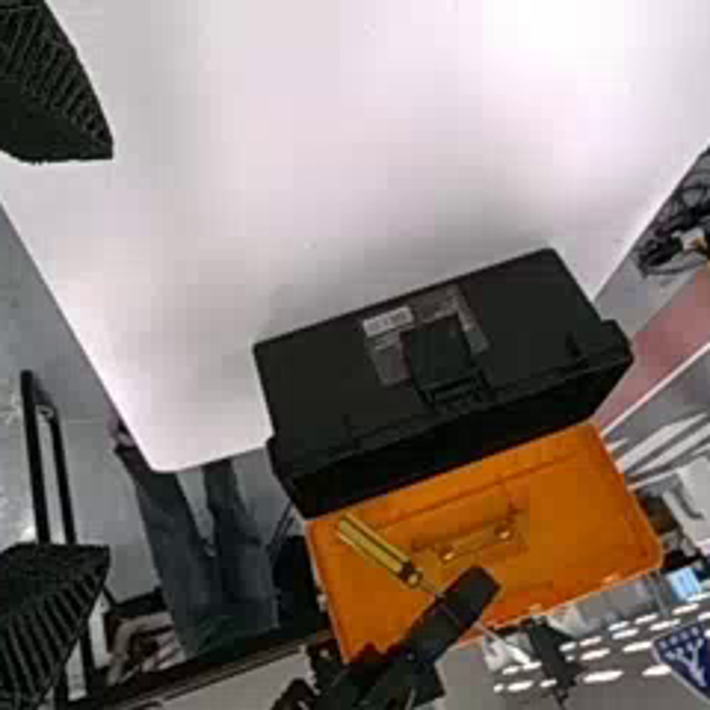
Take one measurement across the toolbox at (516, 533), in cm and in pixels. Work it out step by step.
Actual size ≈ 35.9 cm
Edges: (329, 600), (630, 493)
Size in pixels = √((630 - 329)² + (600 - 493)²) = 319 px
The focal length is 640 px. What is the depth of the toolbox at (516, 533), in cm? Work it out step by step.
Depth = focal length × actual size / size in pixels = 640 × 35.9 / 319 = 72.0 cm
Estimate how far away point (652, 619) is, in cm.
928.4
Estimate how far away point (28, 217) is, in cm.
41.4
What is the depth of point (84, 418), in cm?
217.5
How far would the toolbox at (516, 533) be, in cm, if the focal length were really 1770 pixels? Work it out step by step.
Depth = focal length × actual size / size in pixels = 1770 × 35.9 / 319 = 199.2 cm
